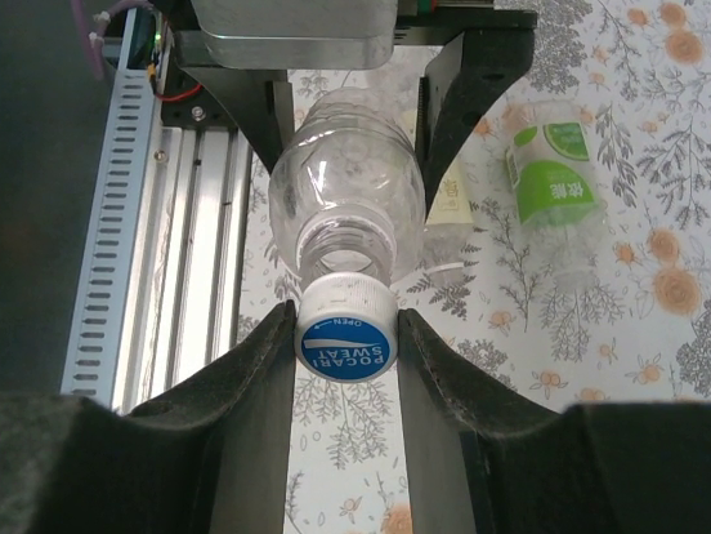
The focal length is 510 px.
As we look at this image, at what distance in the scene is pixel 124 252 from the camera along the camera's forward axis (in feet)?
1.401

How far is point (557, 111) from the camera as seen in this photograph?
0.471 m

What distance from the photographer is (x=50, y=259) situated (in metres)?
0.422

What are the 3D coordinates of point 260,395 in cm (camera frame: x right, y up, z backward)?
(-1.7, -2.2, -8.9)

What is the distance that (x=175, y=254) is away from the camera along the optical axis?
0.429 metres

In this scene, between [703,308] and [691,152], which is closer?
[703,308]

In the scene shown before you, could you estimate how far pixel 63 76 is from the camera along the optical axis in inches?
18.39

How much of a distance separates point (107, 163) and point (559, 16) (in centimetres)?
46.8

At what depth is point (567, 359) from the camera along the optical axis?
16.68 inches

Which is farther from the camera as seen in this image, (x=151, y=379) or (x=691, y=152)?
(x=691, y=152)

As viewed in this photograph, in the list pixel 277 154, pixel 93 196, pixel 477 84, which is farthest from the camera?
pixel 93 196

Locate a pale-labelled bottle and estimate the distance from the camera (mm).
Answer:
[451, 203], 399 mm

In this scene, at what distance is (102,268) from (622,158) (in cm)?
48.0

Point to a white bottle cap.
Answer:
(345, 343)

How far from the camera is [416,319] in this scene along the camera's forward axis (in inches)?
5.30

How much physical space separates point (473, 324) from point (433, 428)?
35.3 cm

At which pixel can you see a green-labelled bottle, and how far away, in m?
(559, 183), 0.402 m

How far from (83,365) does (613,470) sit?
44.1 centimetres

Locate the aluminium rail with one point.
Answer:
(184, 268)

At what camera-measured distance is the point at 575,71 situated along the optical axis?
1.630 feet

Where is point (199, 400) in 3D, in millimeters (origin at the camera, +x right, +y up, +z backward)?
(-25, -21, -80)
